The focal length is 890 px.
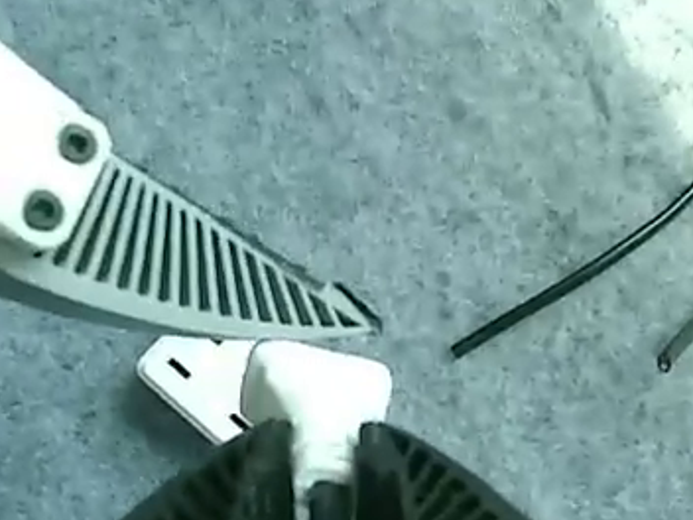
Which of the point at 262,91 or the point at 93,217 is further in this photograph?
the point at 262,91

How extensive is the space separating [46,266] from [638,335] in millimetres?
194

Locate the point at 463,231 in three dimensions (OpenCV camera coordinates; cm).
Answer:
(3.5, -0.9, 26.3)

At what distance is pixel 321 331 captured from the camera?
14.6 centimetres

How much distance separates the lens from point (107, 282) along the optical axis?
0.123 m

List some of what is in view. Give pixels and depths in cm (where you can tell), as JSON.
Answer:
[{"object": "white two-prong plug", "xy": [312, 387]}, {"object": "white outlet socket", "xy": [186, 379], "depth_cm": 23.6}]

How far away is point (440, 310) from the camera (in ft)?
0.856

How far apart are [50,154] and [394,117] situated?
163 millimetres

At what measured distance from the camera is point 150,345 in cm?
25.6

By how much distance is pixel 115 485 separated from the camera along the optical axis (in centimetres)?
25.2

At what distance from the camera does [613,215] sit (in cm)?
26.5

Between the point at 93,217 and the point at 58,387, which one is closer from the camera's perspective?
the point at 93,217

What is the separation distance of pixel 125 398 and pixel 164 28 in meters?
0.107

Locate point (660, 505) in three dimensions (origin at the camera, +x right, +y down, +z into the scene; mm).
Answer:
(94, 73, 260)

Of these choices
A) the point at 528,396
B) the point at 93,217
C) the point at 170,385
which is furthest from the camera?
the point at 528,396

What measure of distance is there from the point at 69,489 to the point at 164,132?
104 millimetres

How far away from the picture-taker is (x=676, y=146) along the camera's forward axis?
0.269 m

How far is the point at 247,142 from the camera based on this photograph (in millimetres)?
262
